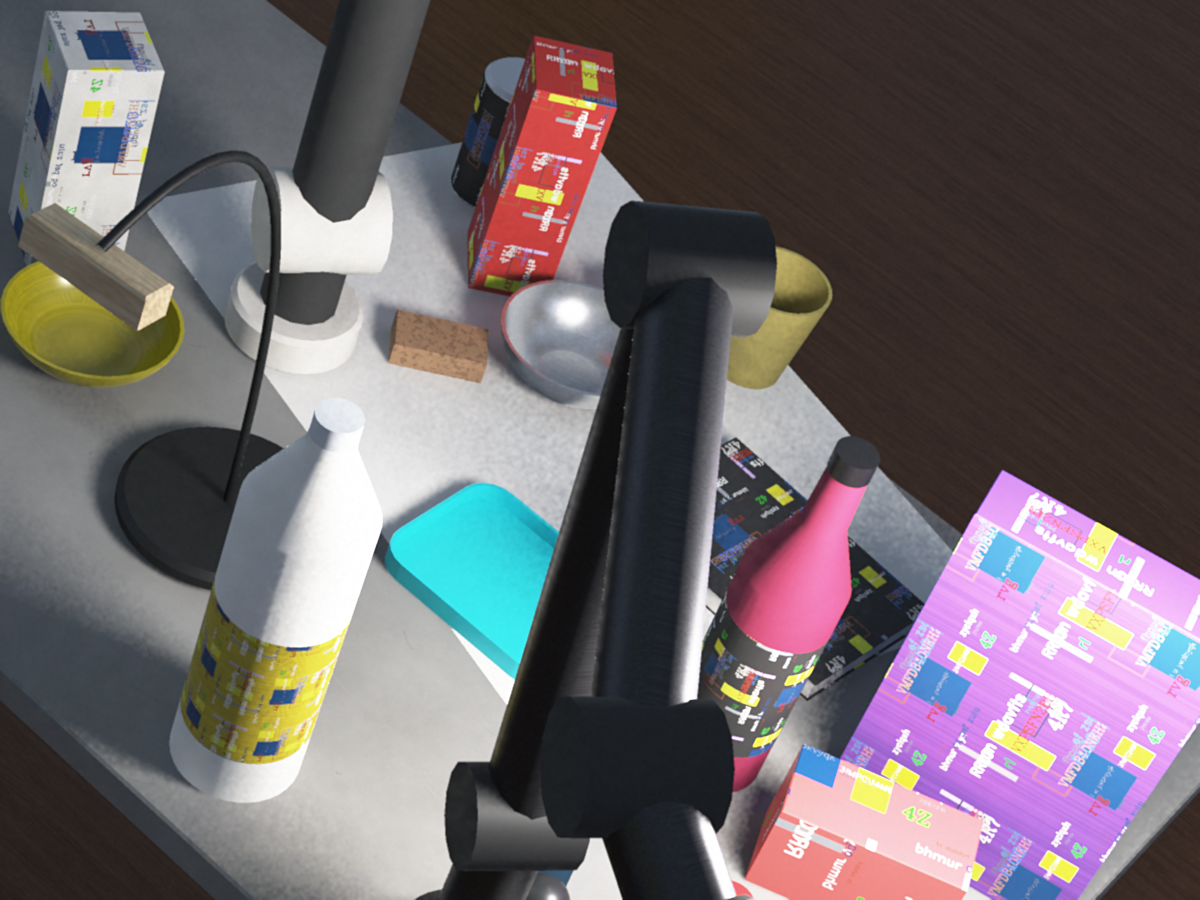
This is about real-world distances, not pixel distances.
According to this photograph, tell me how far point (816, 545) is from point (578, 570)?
308mm

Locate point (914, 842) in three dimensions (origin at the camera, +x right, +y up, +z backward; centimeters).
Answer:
(21.0, -26.2, -175.6)

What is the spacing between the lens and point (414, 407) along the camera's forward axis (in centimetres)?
203.7

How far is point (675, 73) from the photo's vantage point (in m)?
3.942

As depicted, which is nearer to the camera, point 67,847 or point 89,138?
point 89,138

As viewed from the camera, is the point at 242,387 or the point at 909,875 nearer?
the point at 909,875

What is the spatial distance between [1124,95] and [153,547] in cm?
278.6

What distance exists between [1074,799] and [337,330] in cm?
66.5

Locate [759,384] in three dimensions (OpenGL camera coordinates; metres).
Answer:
(0.131, 0.054, -2.171)

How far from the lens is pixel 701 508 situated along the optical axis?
4.139 ft

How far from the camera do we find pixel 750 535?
201.7 centimetres

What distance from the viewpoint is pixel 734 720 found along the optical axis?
70.51 inches

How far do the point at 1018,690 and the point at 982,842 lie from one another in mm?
142

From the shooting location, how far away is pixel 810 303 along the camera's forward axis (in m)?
2.166

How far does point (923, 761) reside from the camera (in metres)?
1.805

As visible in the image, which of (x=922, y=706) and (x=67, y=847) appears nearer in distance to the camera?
(x=922, y=706)

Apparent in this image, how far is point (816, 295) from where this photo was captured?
2159 millimetres
